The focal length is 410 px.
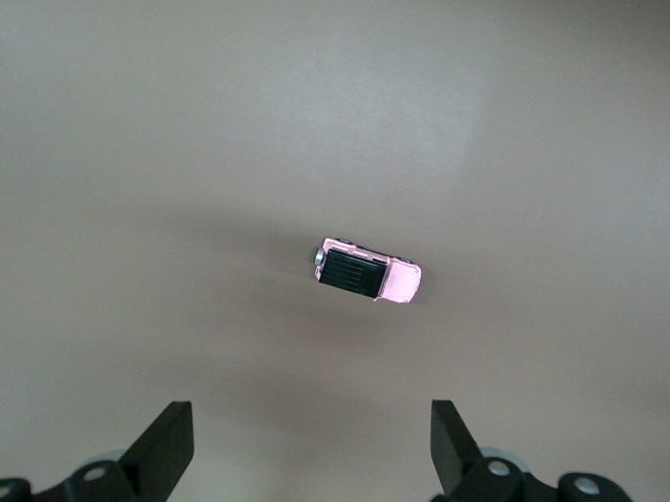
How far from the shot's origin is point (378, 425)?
558 mm

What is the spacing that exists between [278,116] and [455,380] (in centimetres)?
40.6

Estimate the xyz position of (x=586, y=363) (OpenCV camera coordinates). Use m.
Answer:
(0.331, 0.144, 0.537)

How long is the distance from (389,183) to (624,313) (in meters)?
0.350

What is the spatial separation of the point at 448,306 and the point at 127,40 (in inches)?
19.44

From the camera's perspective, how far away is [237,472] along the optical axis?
0.575 m

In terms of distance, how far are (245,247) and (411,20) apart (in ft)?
1.064

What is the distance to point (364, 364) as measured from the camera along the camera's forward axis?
53.9 cm

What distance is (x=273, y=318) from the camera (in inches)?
20.66

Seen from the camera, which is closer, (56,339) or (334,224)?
(334,224)

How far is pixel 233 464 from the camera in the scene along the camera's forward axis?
1.878ft

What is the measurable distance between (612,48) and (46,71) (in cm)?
64.2

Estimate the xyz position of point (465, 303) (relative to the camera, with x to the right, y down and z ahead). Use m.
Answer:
(0.163, 0.062, 0.520)

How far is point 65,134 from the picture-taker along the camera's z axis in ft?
1.557

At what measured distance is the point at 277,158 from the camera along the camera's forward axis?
18.94 inches

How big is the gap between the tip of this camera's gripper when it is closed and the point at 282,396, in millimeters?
411

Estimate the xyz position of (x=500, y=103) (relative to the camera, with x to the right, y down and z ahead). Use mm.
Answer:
(188, -176, 466)

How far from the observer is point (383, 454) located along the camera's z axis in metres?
0.568

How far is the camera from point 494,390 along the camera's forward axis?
0.546 metres

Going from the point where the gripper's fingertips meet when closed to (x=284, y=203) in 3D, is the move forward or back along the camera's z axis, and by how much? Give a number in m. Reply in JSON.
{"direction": "forward", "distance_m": 0.329}

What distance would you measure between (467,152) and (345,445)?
1.383ft

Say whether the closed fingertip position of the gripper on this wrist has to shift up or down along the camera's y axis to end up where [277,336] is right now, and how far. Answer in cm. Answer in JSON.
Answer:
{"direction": "down", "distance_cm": 4.3}

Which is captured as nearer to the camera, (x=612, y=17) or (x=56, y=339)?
(x=612, y=17)

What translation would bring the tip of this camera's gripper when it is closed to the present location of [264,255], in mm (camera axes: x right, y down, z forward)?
(-82, -62, 343)

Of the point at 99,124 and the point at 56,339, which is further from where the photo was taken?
the point at 56,339
